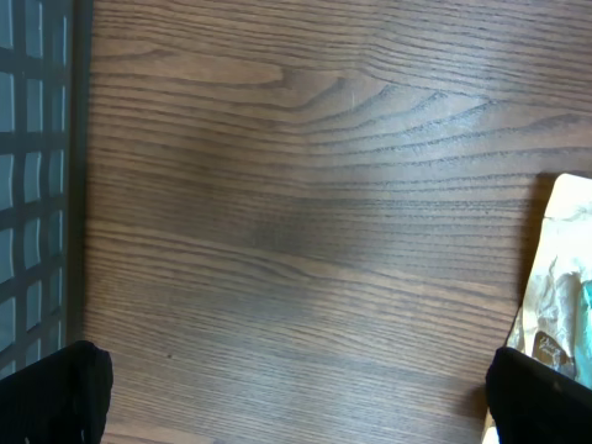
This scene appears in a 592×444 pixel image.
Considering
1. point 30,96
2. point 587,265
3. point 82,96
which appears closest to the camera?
point 30,96

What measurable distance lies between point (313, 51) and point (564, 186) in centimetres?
17.5

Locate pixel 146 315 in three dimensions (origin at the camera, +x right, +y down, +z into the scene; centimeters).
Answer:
(-11.4, 7.1, 30.2)

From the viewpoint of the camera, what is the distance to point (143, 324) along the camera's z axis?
30.4 cm

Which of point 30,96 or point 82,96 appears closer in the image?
point 30,96

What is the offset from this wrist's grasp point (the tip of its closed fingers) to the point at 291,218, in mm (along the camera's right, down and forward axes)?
(-2, -36, 182)

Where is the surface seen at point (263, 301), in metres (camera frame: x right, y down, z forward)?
(-0.024, 0.058, 0.291)

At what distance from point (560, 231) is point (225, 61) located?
0.233 meters

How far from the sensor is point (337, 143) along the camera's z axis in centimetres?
26.5

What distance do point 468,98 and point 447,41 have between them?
0.037 metres

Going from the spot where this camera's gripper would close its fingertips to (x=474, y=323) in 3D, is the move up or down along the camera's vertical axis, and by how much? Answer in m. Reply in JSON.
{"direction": "down", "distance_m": 0.038}

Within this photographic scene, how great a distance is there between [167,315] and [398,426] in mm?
195

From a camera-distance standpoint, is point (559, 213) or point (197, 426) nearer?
point (559, 213)

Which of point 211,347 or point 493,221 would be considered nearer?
point 493,221

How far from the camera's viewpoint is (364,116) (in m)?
0.260

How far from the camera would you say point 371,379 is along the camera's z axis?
0.296 meters

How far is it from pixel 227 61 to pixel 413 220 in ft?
0.531

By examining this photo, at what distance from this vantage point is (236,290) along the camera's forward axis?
0.291 m

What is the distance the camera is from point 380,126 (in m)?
0.260

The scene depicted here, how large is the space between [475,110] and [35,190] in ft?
0.860

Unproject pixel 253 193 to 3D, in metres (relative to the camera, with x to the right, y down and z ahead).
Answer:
(-0.029, -0.020, 0.276)

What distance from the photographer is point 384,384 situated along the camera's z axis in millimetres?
296

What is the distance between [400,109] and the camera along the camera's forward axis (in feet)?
0.843

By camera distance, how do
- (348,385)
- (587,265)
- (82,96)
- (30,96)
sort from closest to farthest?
(30,96) → (587,265) → (82,96) → (348,385)

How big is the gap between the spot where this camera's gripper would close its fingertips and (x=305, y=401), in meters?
0.234

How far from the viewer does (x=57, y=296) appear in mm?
249

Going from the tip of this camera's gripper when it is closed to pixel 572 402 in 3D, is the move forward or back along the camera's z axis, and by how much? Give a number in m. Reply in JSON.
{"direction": "back", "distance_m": 0.027}
